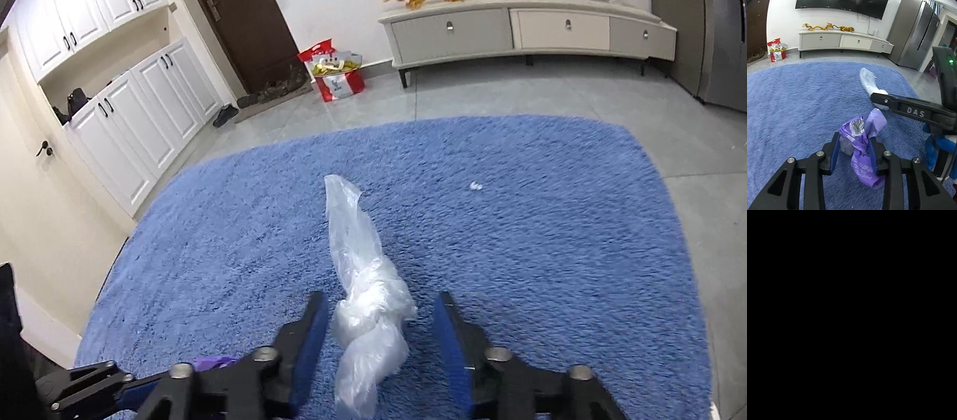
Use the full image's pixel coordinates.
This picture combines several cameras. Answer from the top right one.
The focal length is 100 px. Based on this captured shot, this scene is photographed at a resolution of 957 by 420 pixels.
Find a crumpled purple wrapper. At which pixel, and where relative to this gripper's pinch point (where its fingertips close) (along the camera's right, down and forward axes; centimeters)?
[861, 137], offset (0.8, -0.3, -2.1)

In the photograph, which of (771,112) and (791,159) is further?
(771,112)

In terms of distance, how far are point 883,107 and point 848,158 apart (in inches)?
4.59

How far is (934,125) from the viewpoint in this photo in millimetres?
76

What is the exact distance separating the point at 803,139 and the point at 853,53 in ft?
6.129

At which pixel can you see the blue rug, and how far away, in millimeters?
[791,105], 158 millimeters

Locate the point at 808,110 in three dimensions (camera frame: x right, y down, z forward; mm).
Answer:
(-75, 8, 161)

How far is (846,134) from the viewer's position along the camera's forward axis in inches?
4.46

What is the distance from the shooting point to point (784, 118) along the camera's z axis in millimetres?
138

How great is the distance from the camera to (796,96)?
0.571ft

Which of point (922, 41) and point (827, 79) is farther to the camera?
point (922, 41)

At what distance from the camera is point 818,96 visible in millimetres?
186

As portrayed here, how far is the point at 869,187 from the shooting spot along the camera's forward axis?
9.9 cm

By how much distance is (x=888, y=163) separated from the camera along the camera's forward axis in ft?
0.215

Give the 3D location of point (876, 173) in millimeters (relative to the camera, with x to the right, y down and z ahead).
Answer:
(19, 53, 63)

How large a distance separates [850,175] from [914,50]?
95.82 inches

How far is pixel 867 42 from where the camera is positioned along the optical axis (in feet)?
5.014

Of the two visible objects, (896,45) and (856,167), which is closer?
(856,167)

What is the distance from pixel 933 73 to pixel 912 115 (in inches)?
155.42
